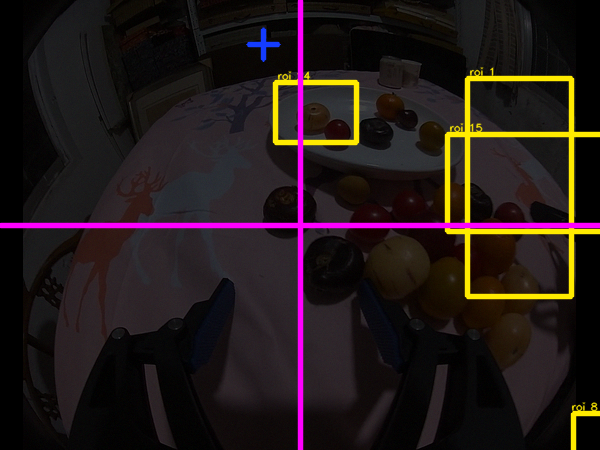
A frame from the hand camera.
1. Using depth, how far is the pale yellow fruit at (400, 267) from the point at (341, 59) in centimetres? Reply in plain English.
The distance is about 144.9 cm.
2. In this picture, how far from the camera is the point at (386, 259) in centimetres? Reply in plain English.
It's roughly 10.7 cm from the lens.
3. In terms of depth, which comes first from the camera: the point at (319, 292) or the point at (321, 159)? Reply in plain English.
The point at (319, 292) is in front.
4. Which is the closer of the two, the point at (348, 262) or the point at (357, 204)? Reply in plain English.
The point at (348, 262), I think.
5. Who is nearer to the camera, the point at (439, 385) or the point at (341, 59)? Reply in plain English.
I'd say the point at (439, 385).
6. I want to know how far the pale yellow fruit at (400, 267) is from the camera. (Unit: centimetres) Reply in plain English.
That's 10.1 cm.
